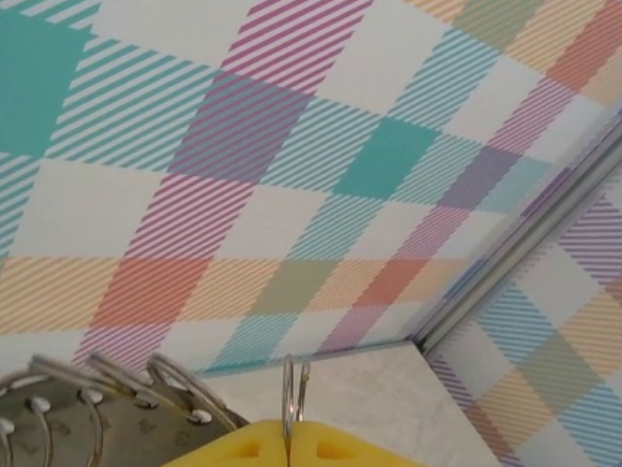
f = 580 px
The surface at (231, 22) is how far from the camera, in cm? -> roughly 35.3 cm
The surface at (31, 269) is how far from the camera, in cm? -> roughly 41.2 cm
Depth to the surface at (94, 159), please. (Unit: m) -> roughly 0.372 m
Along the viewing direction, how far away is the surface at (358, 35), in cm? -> roughly 41.6 cm
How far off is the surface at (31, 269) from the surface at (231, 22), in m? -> roughly 0.228 m
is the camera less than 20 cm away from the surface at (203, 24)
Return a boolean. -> false
